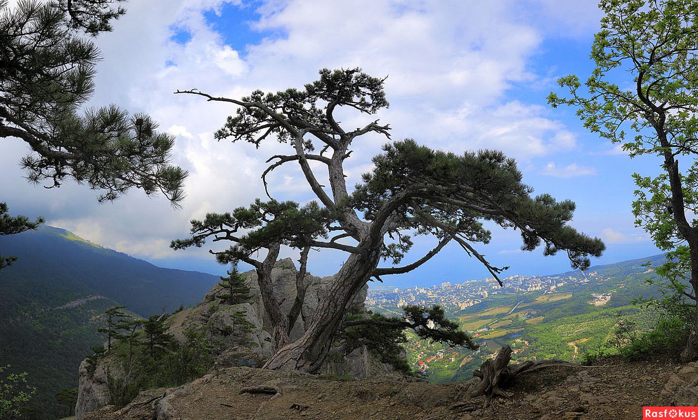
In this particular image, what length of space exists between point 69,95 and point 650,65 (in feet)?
27.5

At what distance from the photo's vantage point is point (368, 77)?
9.59 meters

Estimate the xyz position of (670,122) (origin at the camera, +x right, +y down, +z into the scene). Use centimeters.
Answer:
(414, -112, 465)

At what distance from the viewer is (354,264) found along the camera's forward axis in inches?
311

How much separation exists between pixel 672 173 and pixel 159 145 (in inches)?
296

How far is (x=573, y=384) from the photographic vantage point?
3898 millimetres

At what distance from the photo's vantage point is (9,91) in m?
5.54

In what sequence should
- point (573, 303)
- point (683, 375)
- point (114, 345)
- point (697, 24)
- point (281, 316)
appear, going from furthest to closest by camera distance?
point (573, 303) → point (114, 345) → point (281, 316) → point (697, 24) → point (683, 375)

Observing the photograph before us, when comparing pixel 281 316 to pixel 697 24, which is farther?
pixel 281 316

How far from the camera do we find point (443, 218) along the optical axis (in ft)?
30.7

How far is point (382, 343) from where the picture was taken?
394 inches

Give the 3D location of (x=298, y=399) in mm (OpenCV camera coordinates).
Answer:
(-772, 2878, 5480)

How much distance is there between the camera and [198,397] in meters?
6.00

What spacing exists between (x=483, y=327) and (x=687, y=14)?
44.5 metres

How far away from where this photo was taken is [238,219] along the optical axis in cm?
837

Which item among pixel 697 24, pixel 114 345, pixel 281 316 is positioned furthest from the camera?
pixel 114 345

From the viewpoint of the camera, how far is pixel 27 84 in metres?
5.42

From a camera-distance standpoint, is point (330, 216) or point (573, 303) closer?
point (330, 216)

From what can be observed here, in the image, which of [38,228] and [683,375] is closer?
[683,375]

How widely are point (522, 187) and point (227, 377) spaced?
623cm

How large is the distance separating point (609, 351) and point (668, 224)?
91.7 inches

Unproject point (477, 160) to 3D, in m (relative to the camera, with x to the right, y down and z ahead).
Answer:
(1.71, -0.66, 4.82)

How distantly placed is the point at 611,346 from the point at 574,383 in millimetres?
1501
